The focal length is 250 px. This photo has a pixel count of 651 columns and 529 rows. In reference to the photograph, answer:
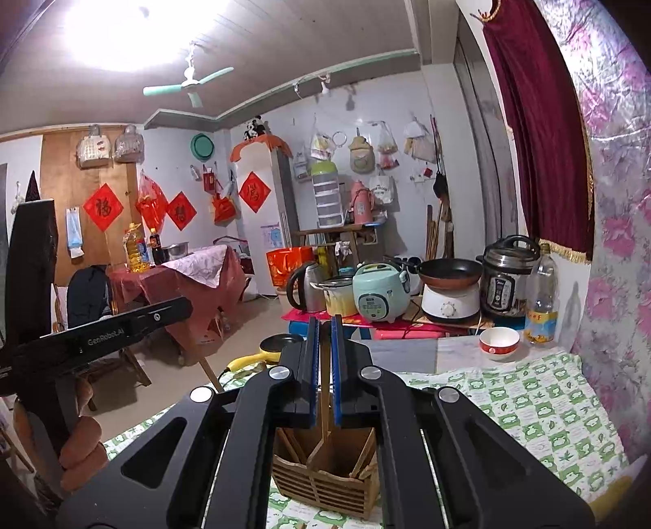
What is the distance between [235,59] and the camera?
4.525ft

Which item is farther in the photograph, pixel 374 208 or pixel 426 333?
pixel 374 208

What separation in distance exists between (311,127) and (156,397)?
2.816 meters

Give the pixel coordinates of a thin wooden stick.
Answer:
(324, 391)

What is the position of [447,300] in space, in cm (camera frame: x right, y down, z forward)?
(40.9, 13.5, 76.6)

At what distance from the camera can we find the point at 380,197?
2247 mm

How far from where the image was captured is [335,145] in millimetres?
2402

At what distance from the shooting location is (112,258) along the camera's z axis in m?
1.690

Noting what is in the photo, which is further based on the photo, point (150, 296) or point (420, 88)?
point (420, 88)

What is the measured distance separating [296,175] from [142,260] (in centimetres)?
181.2

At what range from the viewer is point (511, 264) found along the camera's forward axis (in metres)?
0.672

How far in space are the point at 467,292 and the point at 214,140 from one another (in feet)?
10.909

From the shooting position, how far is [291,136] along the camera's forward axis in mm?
2561

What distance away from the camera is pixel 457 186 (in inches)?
74.20

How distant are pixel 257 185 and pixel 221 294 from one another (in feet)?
4.038

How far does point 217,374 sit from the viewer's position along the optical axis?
1.427 metres

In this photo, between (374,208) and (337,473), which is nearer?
(337,473)

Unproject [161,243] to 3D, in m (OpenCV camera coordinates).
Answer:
(-1.735, -0.178, 2.233)
